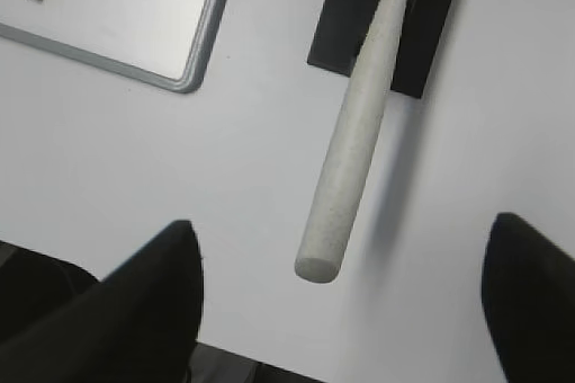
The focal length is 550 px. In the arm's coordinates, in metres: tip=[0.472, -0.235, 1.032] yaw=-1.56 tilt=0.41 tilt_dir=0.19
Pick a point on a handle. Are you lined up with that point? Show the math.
Handle: at (341, 184)
Going straight down, the gripper lands at: (359, 204)
Error right in the image ≈ -0.007 m
Error up in the image ≈ 0.009 m
Image right, in the arm's axes = (cos(yaw), sin(yaw)) = (cos(-1.56), sin(-1.56)) = (0.011, -1.000)
Image up, in the arm's axes = (-sin(yaw), cos(yaw)) = (1.000, 0.011)
Move = error right × image right + error up × image up = -0.007 × (0.011, -1.000) + 0.009 × (1.000, 0.011) = (0.009, 0.007) m
New position = tip + move = (0.472, -0.235) + (0.009, 0.007) = (0.481, -0.228) m
Distance to move = √(0.009² + 0.007²) = 0.011 m
Lined up (within 0.02 m)? 0.011 < 0.02, so yes
